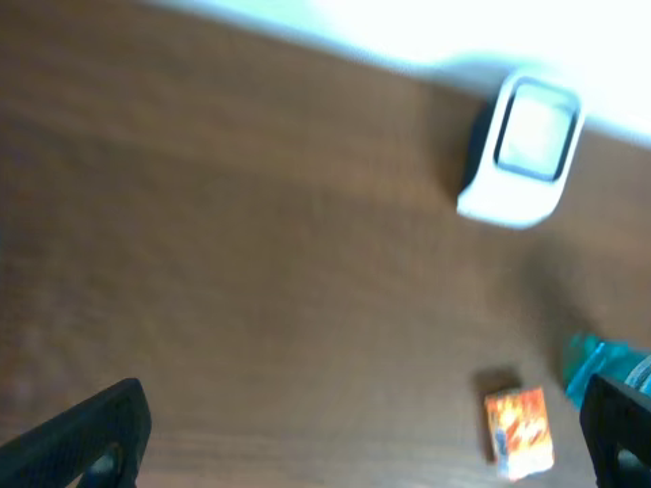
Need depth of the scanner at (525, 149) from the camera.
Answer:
Roughly 16 in.
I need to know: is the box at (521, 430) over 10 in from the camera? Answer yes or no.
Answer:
Yes.
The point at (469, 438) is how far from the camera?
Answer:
Close to 17 in.
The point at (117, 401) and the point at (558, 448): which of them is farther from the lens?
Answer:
That's the point at (558, 448).
